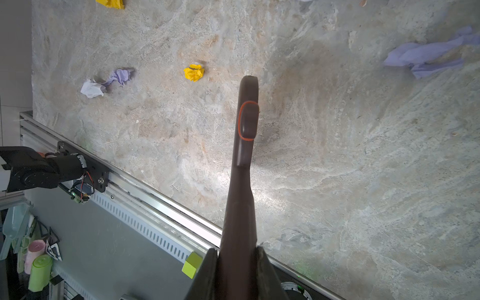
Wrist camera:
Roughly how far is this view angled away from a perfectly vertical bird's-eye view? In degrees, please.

18°

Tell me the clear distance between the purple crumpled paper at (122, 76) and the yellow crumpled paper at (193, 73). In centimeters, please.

13.2 cm

